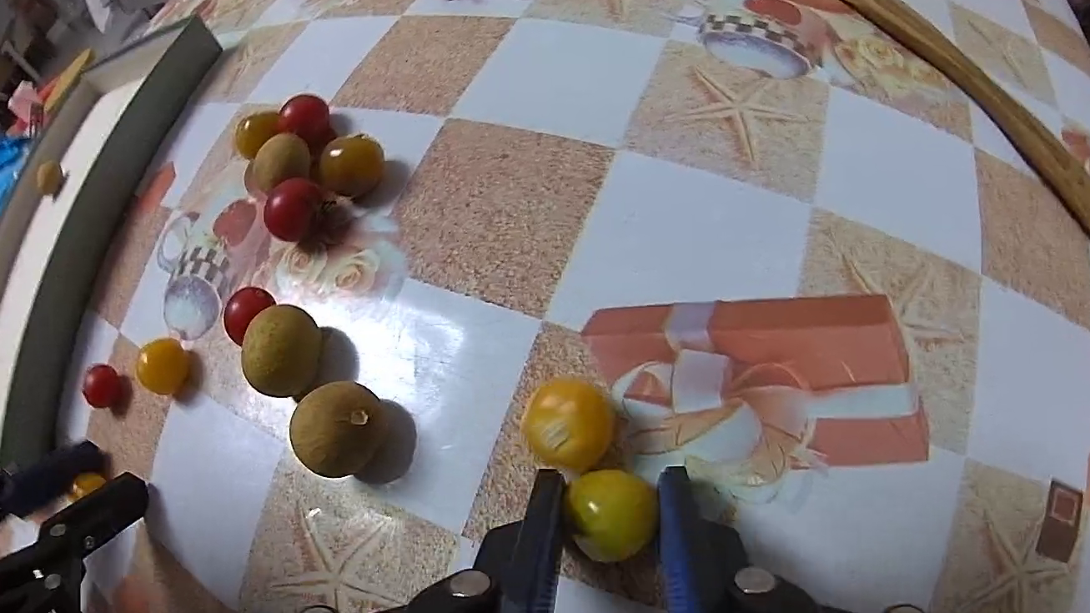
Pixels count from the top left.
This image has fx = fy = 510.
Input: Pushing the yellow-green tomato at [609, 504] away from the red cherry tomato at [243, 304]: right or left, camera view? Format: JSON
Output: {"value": "right"}
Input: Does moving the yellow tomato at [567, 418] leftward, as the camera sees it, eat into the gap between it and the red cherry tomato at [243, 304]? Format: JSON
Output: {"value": "yes"}
